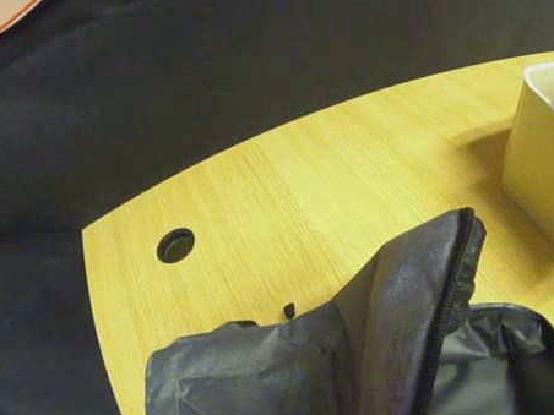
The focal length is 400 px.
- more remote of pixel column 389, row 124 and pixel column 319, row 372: Pixel column 389, row 124.
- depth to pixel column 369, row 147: 57 centimeters.
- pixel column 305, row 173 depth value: 56 centimeters.
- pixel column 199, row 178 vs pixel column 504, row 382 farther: Pixel column 199, row 178.
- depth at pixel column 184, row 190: 60 centimeters.
